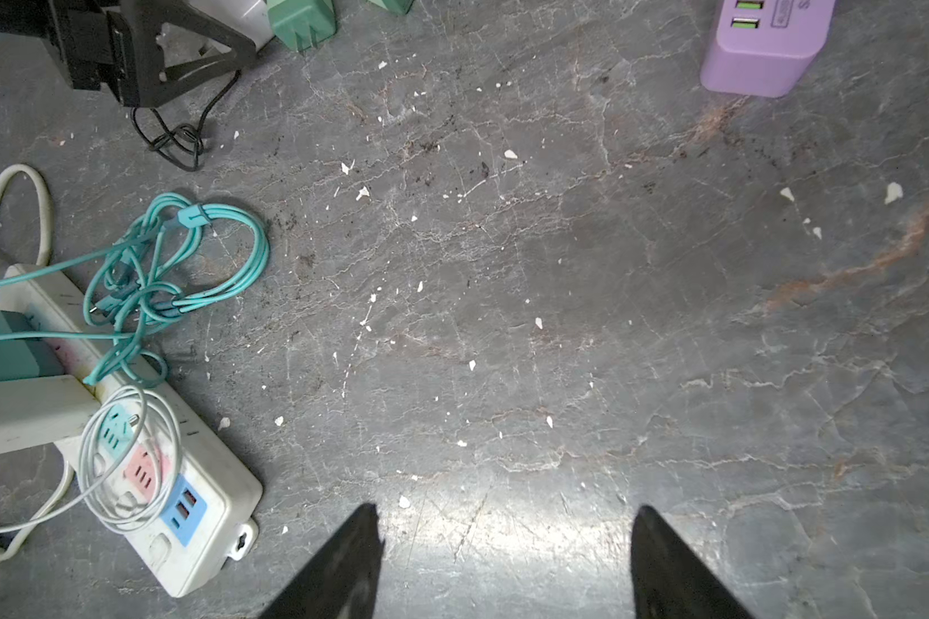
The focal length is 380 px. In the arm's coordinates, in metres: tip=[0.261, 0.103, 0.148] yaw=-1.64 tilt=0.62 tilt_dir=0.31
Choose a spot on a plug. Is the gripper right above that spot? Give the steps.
Plug: pixel (774, 13)
Spot straight below the gripper: (564, 419)
Error right in the picture ~ 0.112 m
Error up in the picture ~ 0.192 m
Picture right, in the arm's axes = (cos(yaw), sin(yaw)) = (cos(-1.64), sin(-1.64)) = (-0.069, -0.998)
Picture up, in the arm's axes = (-sin(yaw), cos(yaw)) = (0.998, -0.069)
Move = error right * picture right + error up * picture up = 0.112 * (-0.069, -0.998) + 0.192 * (0.998, -0.069) = (0.184, -0.125) m
New position = tip + move = (0.261, 0.103) + (0.184, -0.125) = (0.445, -0.022) m
Length of the move = sqrt(0.184**2 + (-0.125)**2) = 0.222 m
Lined up (within 0.02 m)? 0.222 >= 0.02, so no
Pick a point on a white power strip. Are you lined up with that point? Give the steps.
White power strip: pixel (203, 534)
Spot straight below the gripper: (564, 419)
Error right in the picture ~ -0.238 m
Error up in the picture ~ -0.076 m
Picture right, in the arm's axes = (cos(yaw), sin(yaw)) = (cos(-1.64), sin(-1.64)) = (-0.069, -0.998)
Picture up, in the arm's axes = (-sin(yaw), cos(yaw)) = (0.998, -0.069)
Move = error right * picture right + error up * picture up = -0.238 * (-0.069, -0.998) + (-0.076) * (0.998, -0.069) = (-0.059, 0.243) m
New position = tip + move = (0.261, 0.103) + (-0.059, 0.243) = (0.202, 0.346) m
Length of the move = sqrt((-0.059)**2 + 0.243**2) = 0.250 m
Lined up (within 0.02 m)? 0.250 >= 0.02, so no
